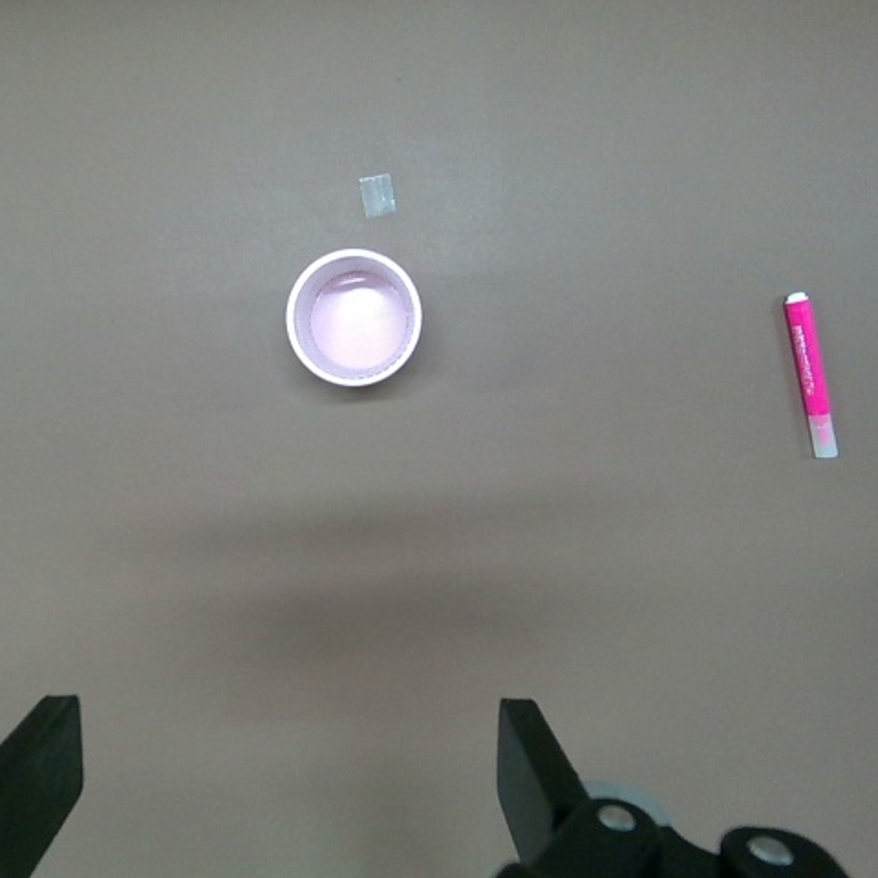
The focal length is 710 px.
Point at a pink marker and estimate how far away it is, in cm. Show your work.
Position in the image: (803, 337)
Edge pixels: (795, 293), (828, 458)
Size in the image = √((828 − 795)² + (458 − 293)²) = 168 px
Actual size ≈ 13.3 cm
Distance from the camera = focal length × actual size ÷ size in the image = 710 × 13.3 ÷ 168 = 56.2 cm
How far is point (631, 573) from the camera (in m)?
0.581
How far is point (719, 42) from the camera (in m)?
0.524
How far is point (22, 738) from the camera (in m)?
0.130
